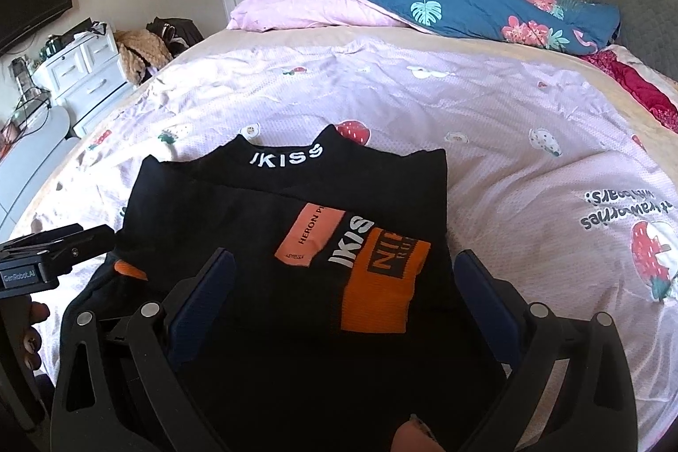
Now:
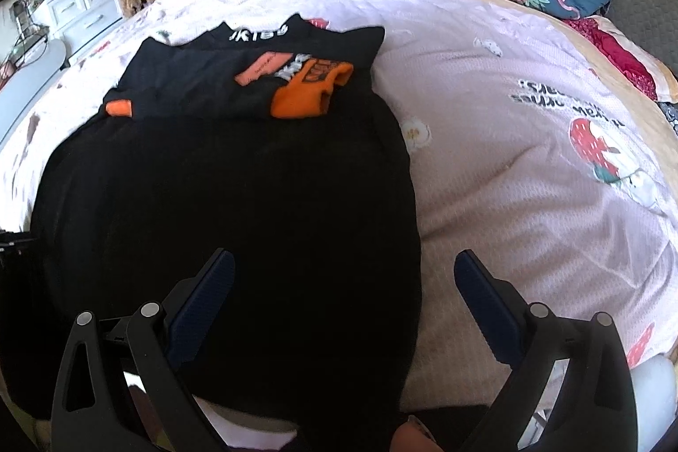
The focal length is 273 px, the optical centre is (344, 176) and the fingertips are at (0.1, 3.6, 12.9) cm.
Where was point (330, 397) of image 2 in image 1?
out of view
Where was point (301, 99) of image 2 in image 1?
[377, 309]
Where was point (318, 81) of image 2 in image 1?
[392, 275]
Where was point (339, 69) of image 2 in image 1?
[417, 254]
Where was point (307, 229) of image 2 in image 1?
out of view
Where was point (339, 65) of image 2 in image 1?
[415, 247]
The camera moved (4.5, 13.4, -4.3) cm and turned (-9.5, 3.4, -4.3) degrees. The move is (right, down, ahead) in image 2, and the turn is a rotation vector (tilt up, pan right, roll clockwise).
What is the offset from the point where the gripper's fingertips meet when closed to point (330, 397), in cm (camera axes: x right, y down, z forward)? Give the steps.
In image 1: out of view, so can't triangulate
Depth ≈ 9.8 cm
Right of the camera ≈ -0.7 cm
Down from the camera ≈ 10.5 cm
Offset = (right, down, depth) - fingertips = (-0.7, 10.5, 9.8) - (0.1, 3.6, 12.9) = (-0.8, 6.9, -3.1) cm
Between the fingers? no
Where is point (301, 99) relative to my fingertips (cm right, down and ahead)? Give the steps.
In image 1: (377, 309)
Lens distortion: too large to triangulate
Depth ≈ 23.2 cm
Right of the camera ≈ -3.8 cm
Down from the camera ≈ -6.8 cm
Offset = (right, down, depth) - fingertips = (-3.8, -6.8, 23.2) - (0.1, 3.6, 12.9) = (-3.9, -10.4, 10.3) cm
Between the fingers? no
